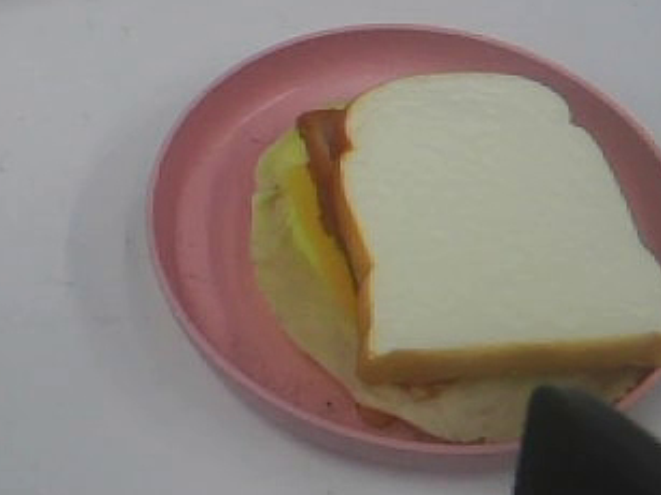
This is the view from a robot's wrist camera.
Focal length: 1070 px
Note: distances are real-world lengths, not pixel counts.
Prompt: How far are pixel (141,69) and pixel (349,242) from each other?
Response: 16.9 centimeters.

Prompt: Measured from the camera, is pixel (26,74) farther than pixel (123,403)? True or false?
Response: True.

Prompt: Pixel (349,242) is how far from the camera?
Response: 38.9 centimeters.

Prompt: Please tell me the depth of pixel (141,69) as seen from the camera.
Response: 50.1 centimeters.

Prompt: Depth-wise, pixel (599,388) or pixel (278,37): which comes first?
Response: Pixel (599,388).

